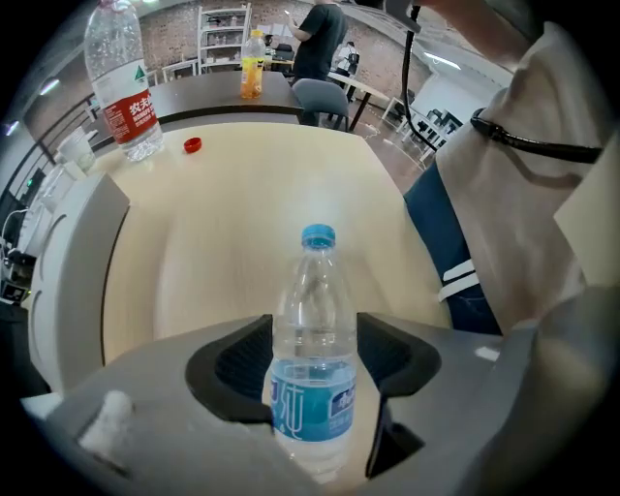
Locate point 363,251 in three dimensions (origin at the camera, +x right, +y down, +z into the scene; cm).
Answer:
(7.1, 1.2, 19.2)

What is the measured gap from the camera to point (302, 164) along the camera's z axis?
0.23 metres

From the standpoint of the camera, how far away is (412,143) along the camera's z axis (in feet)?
9.36

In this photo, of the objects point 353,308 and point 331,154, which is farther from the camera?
point 331,154

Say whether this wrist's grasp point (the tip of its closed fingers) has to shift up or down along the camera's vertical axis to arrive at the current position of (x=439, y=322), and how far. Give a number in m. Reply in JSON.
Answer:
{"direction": "down", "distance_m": 0.077}

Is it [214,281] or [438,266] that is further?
[438,266]

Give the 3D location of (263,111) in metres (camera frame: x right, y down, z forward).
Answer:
(-0.135, -0.373, 0.321)

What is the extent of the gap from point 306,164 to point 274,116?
27.4 centimetres

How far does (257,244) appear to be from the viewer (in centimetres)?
15.8

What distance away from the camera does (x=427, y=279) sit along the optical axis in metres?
0.20

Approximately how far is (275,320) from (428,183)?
322mm

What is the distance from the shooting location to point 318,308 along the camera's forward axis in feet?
0.49

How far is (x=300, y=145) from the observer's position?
0.839ft

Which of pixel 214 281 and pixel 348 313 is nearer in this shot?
pixel 214 281

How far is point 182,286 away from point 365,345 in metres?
0.17

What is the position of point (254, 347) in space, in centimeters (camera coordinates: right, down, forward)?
(-3.0, 5.6, 6.5)

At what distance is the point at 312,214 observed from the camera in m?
0.19

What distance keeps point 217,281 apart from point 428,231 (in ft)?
1.07

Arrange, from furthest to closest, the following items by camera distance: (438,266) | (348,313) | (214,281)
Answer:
(438,266) > (348,313) > (214,281)

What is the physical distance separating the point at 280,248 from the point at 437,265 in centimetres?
26.6

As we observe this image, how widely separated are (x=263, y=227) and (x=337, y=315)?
5.24 inches

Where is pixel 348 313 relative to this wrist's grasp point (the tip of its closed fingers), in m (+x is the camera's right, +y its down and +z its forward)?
(0.034, 0.027, 0.043)

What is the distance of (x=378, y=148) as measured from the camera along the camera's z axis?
80.47 inches

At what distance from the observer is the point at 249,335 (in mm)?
63

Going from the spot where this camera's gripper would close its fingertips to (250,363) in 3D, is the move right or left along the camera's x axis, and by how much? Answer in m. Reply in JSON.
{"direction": "left", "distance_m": 0.040}

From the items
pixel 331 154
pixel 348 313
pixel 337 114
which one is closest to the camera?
pixel 348 313

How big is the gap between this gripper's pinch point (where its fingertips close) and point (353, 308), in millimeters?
64
